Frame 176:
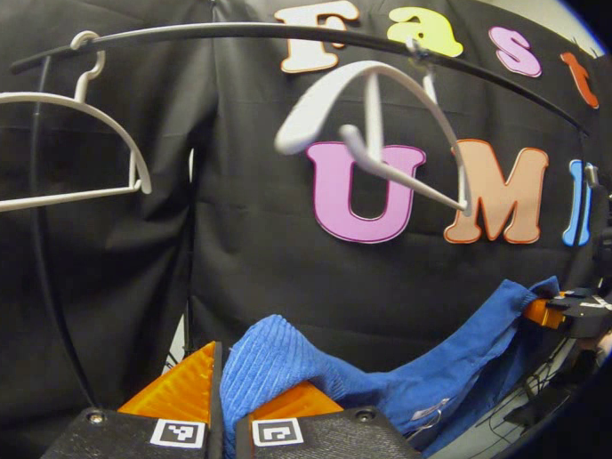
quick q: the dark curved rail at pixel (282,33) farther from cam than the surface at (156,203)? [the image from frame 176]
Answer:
No
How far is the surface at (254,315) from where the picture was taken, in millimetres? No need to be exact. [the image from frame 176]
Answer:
873 millimeters
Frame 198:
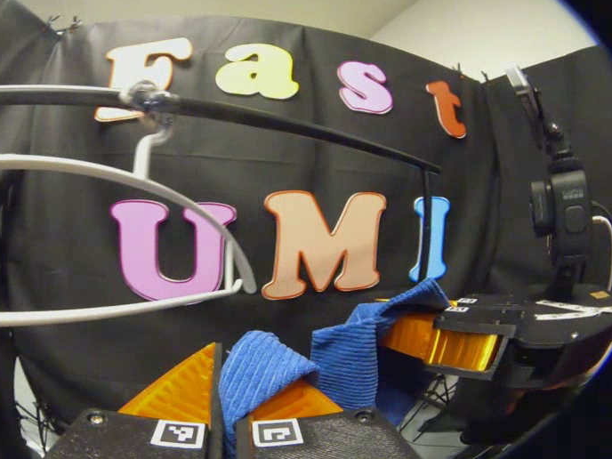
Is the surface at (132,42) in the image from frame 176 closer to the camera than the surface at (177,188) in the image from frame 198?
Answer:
Yes
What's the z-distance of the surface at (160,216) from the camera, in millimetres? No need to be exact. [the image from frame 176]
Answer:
681 millimeters
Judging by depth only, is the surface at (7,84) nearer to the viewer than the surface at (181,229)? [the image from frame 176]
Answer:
Yes
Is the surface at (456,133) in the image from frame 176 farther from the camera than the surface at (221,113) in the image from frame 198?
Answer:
Yes
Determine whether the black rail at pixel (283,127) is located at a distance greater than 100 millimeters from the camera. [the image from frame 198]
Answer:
Yes
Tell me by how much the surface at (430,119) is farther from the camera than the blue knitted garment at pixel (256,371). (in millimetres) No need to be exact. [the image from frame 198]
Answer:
764 millimeters
